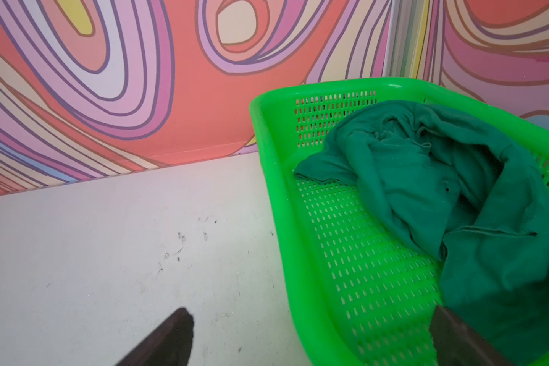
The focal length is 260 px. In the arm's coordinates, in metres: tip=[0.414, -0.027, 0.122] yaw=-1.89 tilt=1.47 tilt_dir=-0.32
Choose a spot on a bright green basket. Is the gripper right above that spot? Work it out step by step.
Bright green basket: pixel (362, 285)
Going straight down, the gripper lands at: (306, 348)
Gap right in the image ≈ 0.046 m
Gap up in the image ≈ 0.087 m
Image right, in the arm's axes = (cos(yaw), sin(yaw)) = (cos(-1.89), sin(-1.89)) = (-0.314, -0.949)
Image up, in the arm's axes = (-sin(yaw), cos(yaw)) = (0.949, -0.314)
Move = gap right × image right + gap up × image up = 0.046 × (-0.314, -0.949) + 0.087 × (0.949, -0.314) = (0.068, -0.071) m
New position = tip + move = (0.414, -0.027) + (0.068, -0.071) = (0.482, -0.098) m
Length of the move = √(0.068² + (-0.071)²) = 0.098 m
Lined up (within 0.02 m)? 0.098 ≥ 0.02, so no
